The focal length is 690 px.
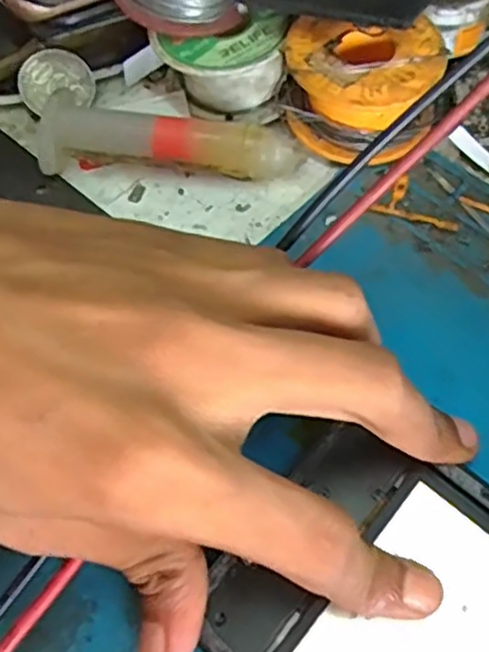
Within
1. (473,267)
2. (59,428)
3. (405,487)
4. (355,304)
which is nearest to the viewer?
(59,428)

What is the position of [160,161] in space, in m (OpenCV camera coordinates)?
(-0.028, -0.056, 0.235)

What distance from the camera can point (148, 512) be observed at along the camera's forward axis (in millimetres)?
126

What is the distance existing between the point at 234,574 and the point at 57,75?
18.8cm

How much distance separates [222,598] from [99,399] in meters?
0.073

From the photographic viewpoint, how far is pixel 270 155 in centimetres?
22.9

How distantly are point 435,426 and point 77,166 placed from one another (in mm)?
158

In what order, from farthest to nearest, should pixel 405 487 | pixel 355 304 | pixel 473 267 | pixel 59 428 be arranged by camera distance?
pixel 473 267 > pixel 405 487 > pixel 355 304 > pixel 59 428

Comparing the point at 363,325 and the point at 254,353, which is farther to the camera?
the point at 363,325

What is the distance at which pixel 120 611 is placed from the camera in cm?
17.9

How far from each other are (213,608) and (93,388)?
74 millimetres

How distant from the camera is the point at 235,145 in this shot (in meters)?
0.229

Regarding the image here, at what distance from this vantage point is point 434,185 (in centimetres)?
23.2

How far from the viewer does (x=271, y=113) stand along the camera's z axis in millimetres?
251

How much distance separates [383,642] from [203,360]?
83 millimetres

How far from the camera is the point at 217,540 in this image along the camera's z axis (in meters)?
0.131

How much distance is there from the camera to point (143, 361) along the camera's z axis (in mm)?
132

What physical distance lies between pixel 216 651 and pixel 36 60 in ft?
0.682

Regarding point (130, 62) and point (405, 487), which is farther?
point (130, 62)

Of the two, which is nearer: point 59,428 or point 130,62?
point 59,428

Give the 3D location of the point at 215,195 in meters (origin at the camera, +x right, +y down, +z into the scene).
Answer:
(-0.010, -0.046, 0.241)

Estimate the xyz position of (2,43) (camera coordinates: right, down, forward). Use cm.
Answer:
(-9.0, -10.6, 26.1)

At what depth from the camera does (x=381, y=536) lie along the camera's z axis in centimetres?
17.3
